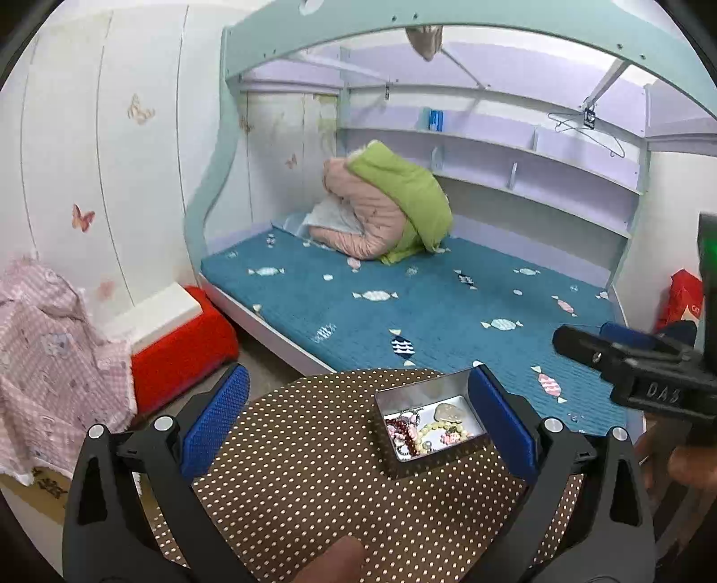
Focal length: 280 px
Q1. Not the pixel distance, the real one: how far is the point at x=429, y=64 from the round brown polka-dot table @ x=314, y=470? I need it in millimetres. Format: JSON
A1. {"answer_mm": 1830}

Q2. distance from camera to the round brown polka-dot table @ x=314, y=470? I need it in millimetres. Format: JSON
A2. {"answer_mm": 272}

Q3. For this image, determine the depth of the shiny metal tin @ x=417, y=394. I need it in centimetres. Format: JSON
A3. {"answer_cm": 32.5}

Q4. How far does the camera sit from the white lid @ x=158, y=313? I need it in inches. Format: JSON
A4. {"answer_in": 37.9}

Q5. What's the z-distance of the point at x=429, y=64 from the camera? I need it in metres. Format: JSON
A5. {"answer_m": 1.167}

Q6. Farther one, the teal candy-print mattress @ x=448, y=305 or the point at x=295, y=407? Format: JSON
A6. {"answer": "teal candy-print mattress @ x=448, y=305"}

